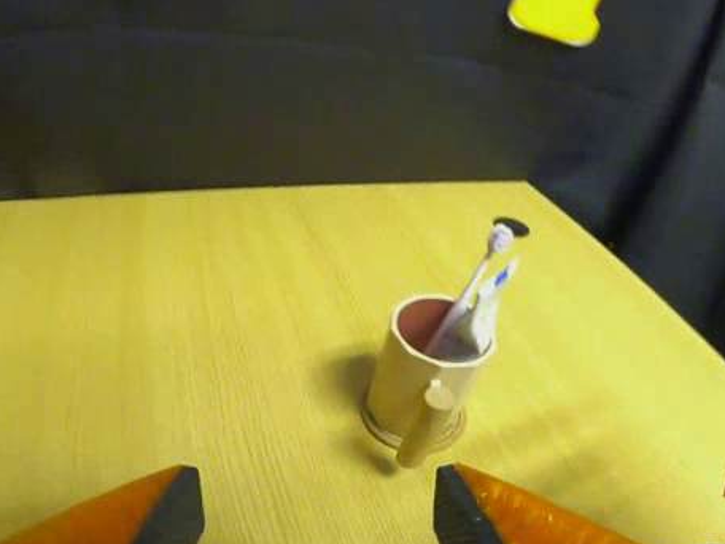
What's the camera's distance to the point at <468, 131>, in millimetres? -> approx. 688 millimetres
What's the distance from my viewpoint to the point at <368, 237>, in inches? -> approx. 24.6 inches
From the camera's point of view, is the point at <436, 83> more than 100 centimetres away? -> no
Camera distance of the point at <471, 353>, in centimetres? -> approx. 33.7 centimetres
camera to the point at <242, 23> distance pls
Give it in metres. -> approx. 0.467 metres
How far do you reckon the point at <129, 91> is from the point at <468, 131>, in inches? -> approx. 17.9 inches
